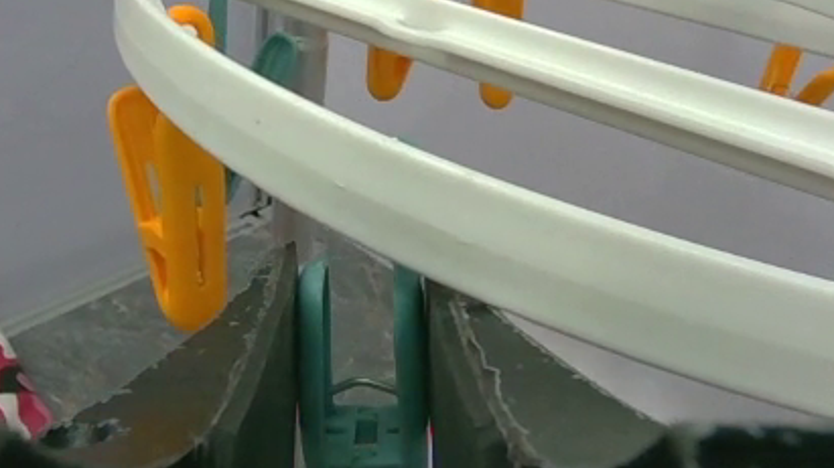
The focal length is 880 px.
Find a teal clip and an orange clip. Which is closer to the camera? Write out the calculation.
Teal clip: pixel (362, 442), depth ≈ 13.1 cm
Orange clip: pixel (177, 185), depth ≈ 19.3 cm
Compare the depths: 13.1 < 19.3
Closer to the camera: teal clip
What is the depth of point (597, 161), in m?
0.715
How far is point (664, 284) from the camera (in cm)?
11.7
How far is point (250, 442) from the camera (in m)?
0.082
